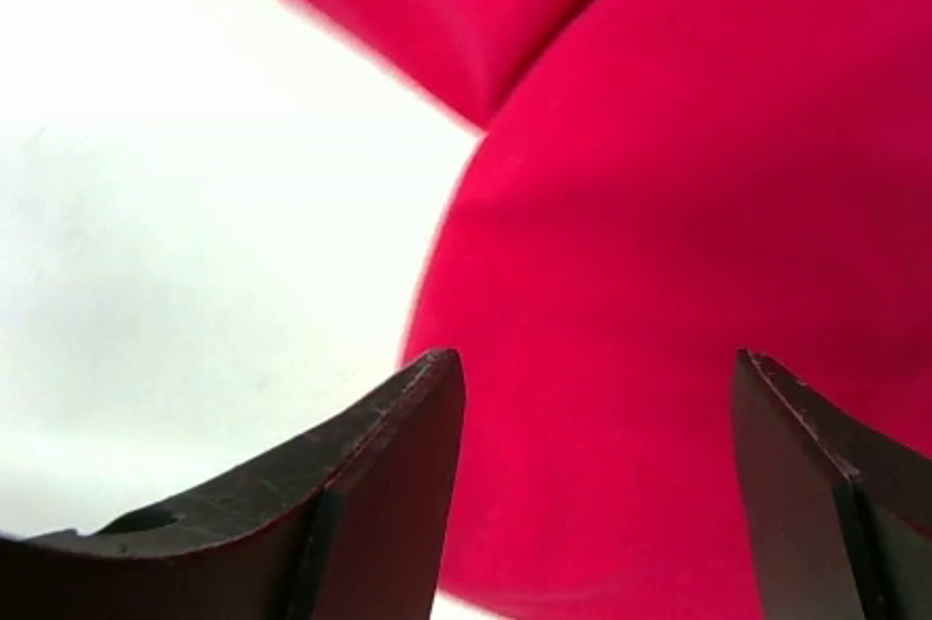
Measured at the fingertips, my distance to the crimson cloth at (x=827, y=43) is 10.1 centimetres.
